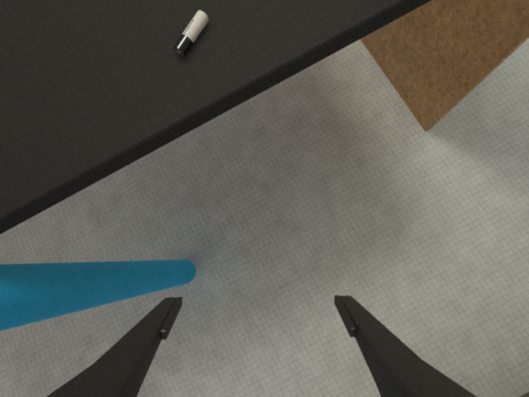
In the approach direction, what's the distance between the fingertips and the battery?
Approx. 8.9 inches
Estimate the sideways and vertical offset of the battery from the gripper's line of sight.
Left 2.8 inches, up 7.4 inches
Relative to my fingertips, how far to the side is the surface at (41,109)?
Left 9.5 inches
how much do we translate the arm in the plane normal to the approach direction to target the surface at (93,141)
Left 7.0 inches, up 2.9 inches
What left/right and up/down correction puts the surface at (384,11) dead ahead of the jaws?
Right 5.4 inches, up 8.3 inches
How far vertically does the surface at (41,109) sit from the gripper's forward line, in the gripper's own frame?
Up 4.3 inches
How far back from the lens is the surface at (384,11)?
Approx. 13.2 inches
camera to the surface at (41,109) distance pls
Approx. 13.8 inches
